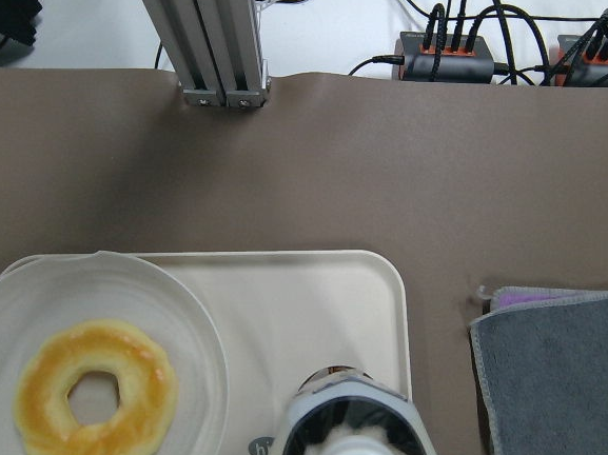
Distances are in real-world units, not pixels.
As the crow flies, point x=62, y=344 to point x=561, y=450 is 35 centimetres.
As the crow flies, point x=112, y=315 to point x=423, y=239 is 24 centimetres.
As the crow flies, point x=48, y=107 to point x=53, y=208 is 9 centimetres.
The distance between the camera and point x=53, y=208 comes out to 39 centimetres.
The depth of point x=62, y=344 is 33 centimetres.
